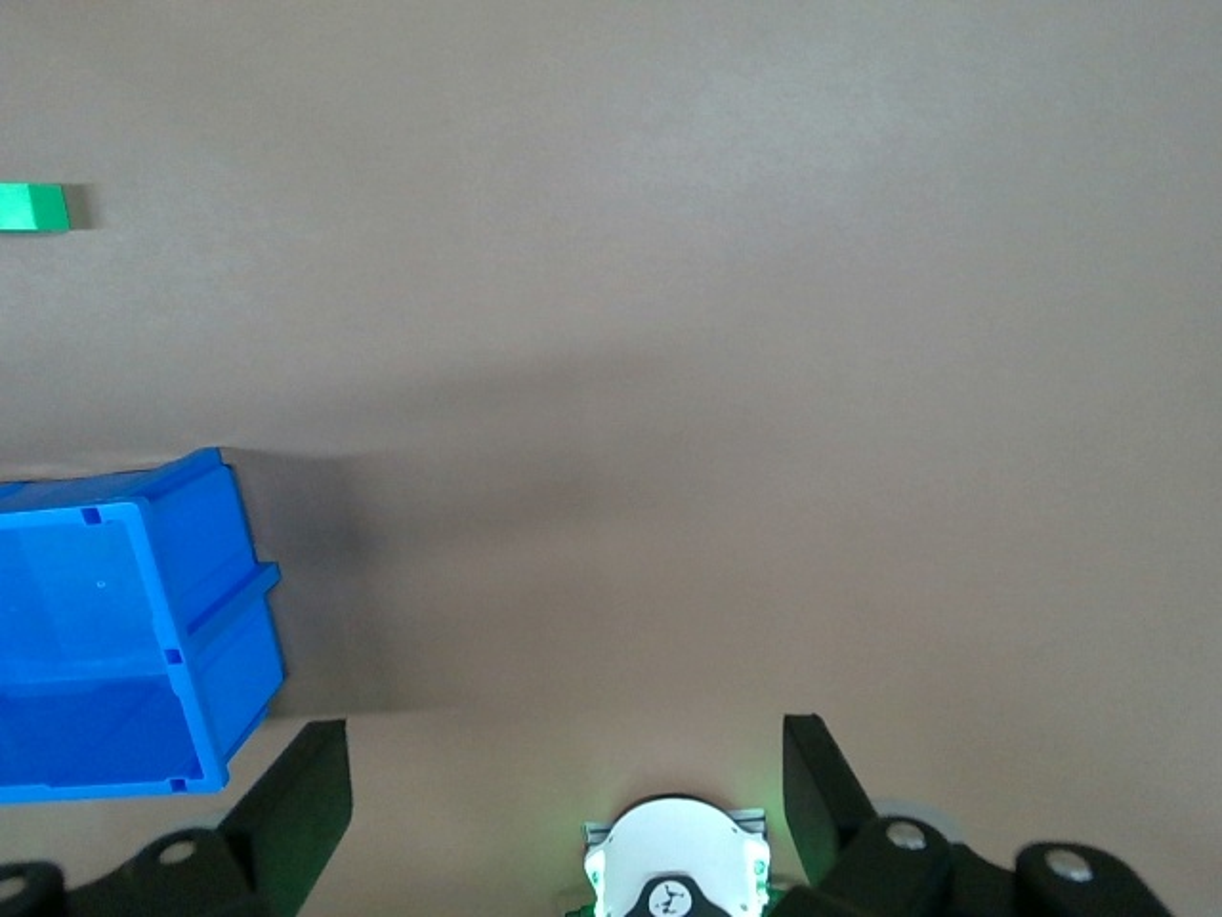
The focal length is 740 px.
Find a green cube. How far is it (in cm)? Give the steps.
Pixel: (31, 209)
Endpoints: (35, 184), (35, 232)
Span in the image = 232 − 184 = 48 px
Real span ≈ 3.6 cm
Distance = focal length × real span / span in the image = 740 × 3.6 / 48 = 55.5 cm
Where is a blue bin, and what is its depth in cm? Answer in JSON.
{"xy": [142, 669], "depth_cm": 72.8}
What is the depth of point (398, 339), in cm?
62.4
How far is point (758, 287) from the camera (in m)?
0.593
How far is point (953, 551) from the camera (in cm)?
64.9
